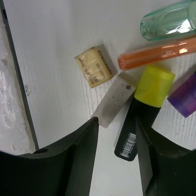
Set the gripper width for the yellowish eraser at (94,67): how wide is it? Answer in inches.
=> approximately 1 in
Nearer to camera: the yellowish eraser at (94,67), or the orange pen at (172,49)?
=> the orange pen
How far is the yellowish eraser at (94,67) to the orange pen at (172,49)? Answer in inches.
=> approximately 3 in
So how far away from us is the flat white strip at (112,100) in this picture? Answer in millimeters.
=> approximately 153 mm
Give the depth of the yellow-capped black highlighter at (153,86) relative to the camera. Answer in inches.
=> approximately 5 in
